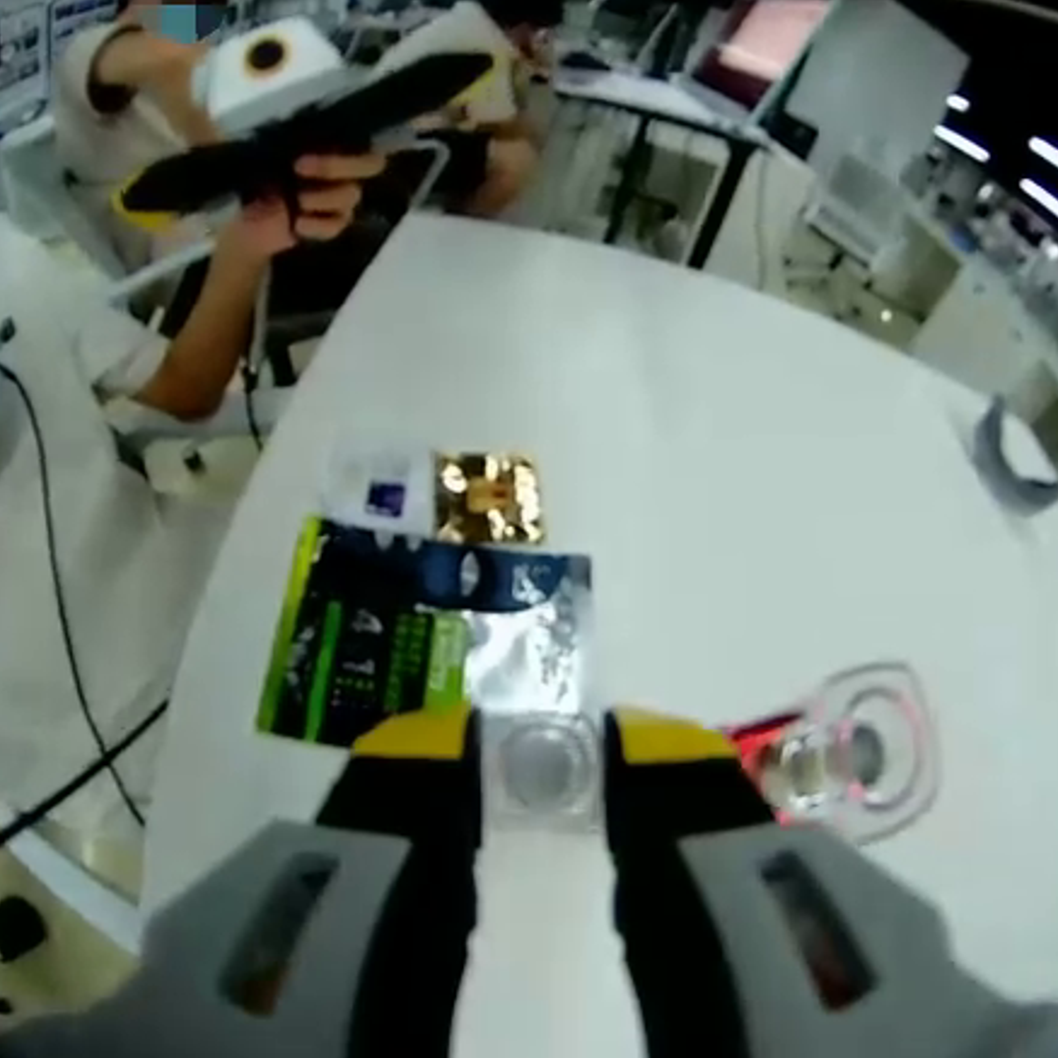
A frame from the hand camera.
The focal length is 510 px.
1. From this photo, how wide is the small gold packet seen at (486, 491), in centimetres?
roughly 6.0 centimetres
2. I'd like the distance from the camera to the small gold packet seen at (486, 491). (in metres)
It's roughly 0.290 metres from the lens.
